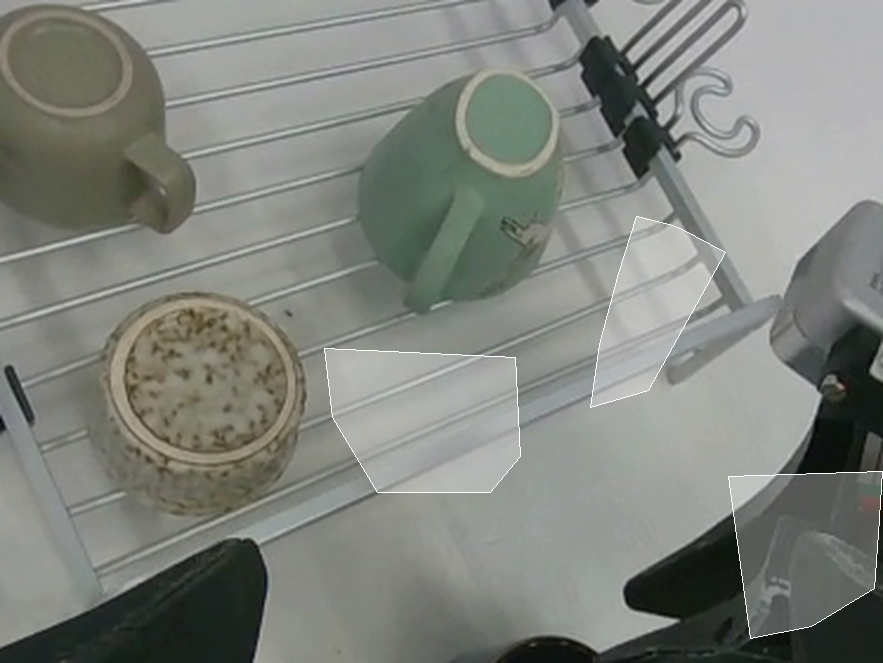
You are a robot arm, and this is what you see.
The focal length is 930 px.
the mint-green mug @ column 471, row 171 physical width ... 3 inches
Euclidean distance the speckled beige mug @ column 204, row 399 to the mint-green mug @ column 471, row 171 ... 5 inches
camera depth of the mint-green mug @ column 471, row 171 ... 13 inches
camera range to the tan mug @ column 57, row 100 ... 12 inches
